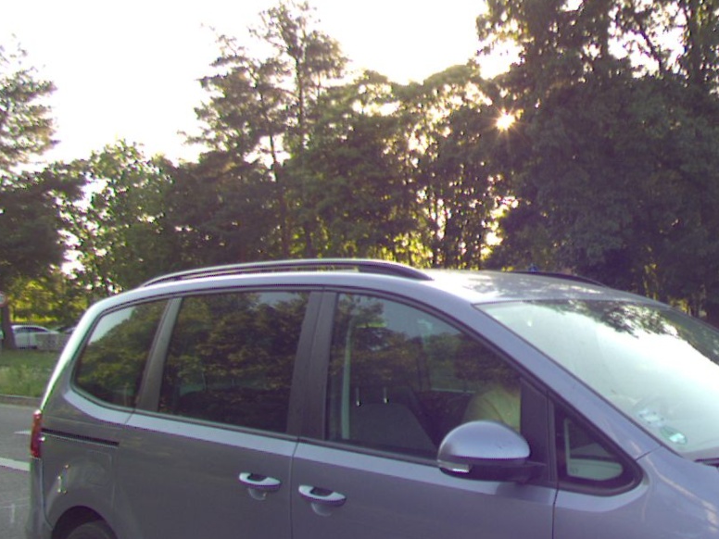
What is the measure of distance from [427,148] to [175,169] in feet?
55.1

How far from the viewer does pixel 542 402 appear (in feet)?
14.2

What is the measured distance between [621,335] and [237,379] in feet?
5.21

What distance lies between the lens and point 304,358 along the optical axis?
368cm

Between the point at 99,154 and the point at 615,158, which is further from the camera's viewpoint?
the point at 99,154

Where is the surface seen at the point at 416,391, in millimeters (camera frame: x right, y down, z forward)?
(275, 552, 4305)

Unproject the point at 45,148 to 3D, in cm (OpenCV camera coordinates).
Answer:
(-1594, -602, 5156)

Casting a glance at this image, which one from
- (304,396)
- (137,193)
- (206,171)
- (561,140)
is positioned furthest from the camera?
(137,193)

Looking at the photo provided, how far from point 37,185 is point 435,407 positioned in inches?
1924

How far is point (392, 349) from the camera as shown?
4160 millimetres

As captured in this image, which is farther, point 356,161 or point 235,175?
point 235,175

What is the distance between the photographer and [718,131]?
75.4 feet

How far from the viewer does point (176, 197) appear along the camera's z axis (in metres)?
67.8

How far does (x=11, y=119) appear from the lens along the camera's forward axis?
165 ft

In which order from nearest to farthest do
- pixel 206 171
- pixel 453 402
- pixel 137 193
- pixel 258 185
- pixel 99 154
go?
pixel 453 402 < pixel 258 185 < pixel 206 171 < pixel 137 193 < pixel 99 154

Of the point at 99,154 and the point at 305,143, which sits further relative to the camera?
the point at 99,154

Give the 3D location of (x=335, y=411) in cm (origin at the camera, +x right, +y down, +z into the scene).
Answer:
(-9, 58, 389)

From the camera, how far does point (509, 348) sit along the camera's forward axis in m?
2.86

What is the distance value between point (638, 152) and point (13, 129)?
3680 cm

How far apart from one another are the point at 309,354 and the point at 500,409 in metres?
1.01

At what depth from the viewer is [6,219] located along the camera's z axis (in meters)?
54.8

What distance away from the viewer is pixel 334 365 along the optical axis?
12.5 feet

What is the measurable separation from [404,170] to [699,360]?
51.9 metres
